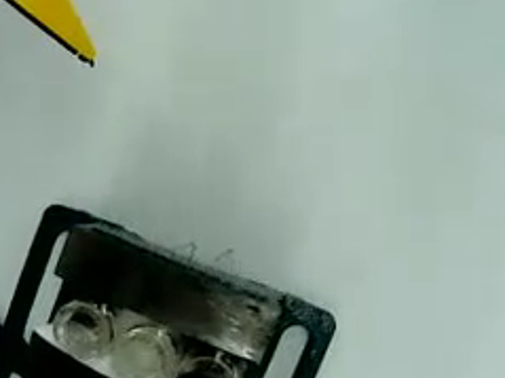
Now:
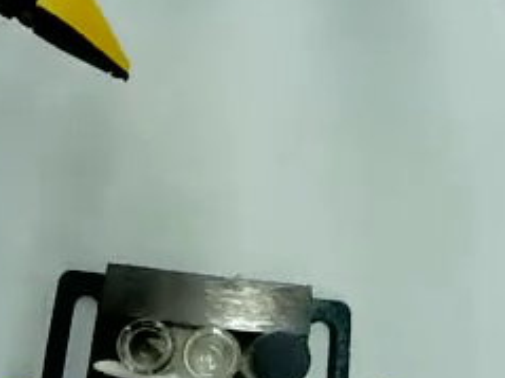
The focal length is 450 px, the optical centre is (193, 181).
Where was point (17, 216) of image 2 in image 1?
[22, 132]
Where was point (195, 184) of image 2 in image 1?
[211, 136]
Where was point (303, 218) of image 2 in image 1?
[320, 206]
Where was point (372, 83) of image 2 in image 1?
[456, 61]
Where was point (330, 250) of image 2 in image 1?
[339, 250]
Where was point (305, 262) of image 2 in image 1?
[305, 257]
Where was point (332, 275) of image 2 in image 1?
[331, 279]
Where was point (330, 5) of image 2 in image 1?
out of view
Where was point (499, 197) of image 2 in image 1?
out of view
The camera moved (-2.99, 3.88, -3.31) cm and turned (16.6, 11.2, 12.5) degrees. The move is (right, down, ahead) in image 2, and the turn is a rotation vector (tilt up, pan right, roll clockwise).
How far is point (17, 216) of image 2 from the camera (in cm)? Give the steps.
Match in image 1: (22, 132)
Lens distortion: too large to triangulate
Depth ≈ 21.9 cm
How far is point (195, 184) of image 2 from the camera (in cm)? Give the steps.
Match in image 1: (211, 136)
Lens distortion: small
With the camera's turn undone = (211, 136) rotated by (-16.6, -11.2, -12.5) degrees = (126, 274)
Shift in y = 274 - 184 = 90 px
Pixels from centre = 274 - 181 = 93 px
Depth = (focal length · move down - pixels from centre · move ahead) / shift = (450 · 3.88 - 93 · (-3.31)) / 90 = (1746 - (-307.83)) / 90 = 2053.83 / 90 = 22.8 cm
